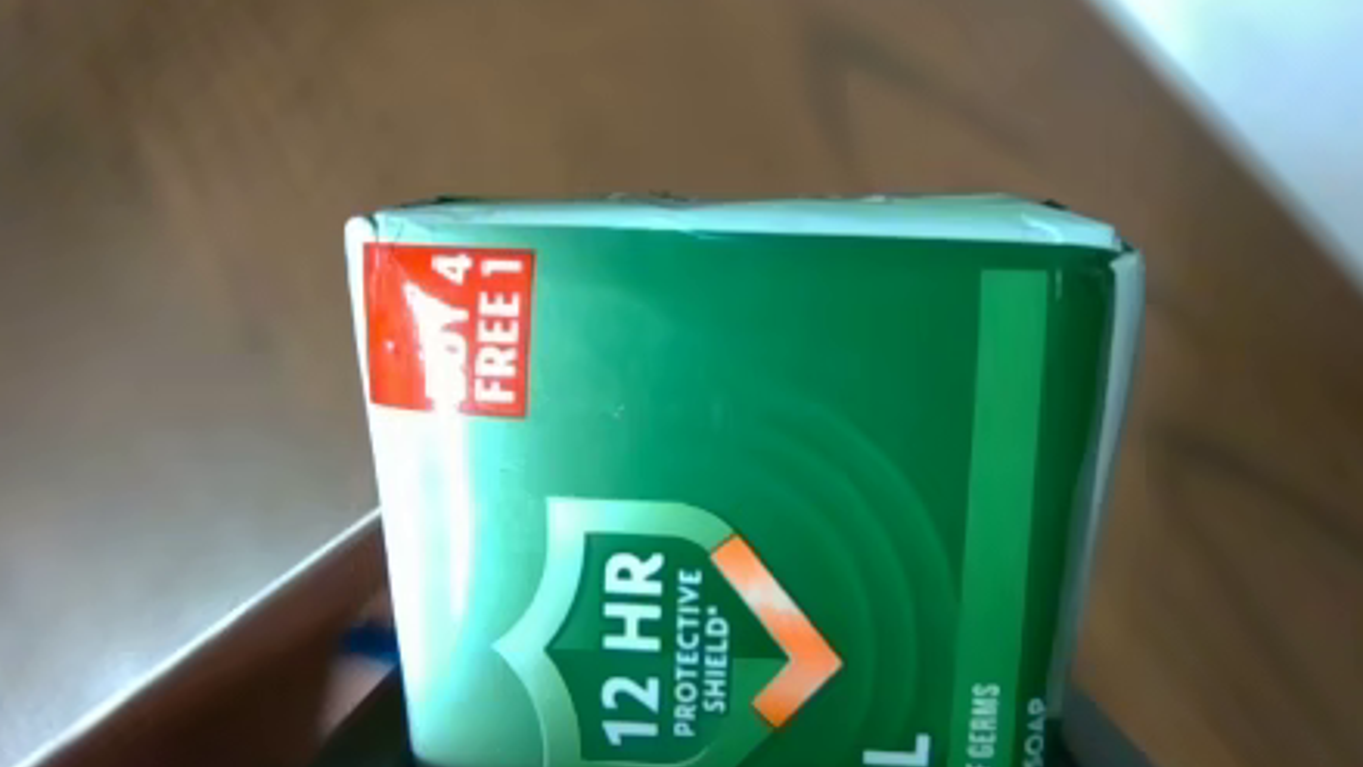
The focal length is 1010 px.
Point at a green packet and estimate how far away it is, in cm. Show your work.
Location: (743, 414)
Endpoints: (391, 562), (1086, 558)
Size in pixels = sqrt((1086 - 391)^2 + (562 - 558)^2) = 695 px
Actual size: about 4.6 cm
Distance = focal length * actual size / size in pixels = 1010 * 4.6 / 695 = 6.7 cm
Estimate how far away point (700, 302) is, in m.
0.062
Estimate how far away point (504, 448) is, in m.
0.065
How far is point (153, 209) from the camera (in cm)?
38.6
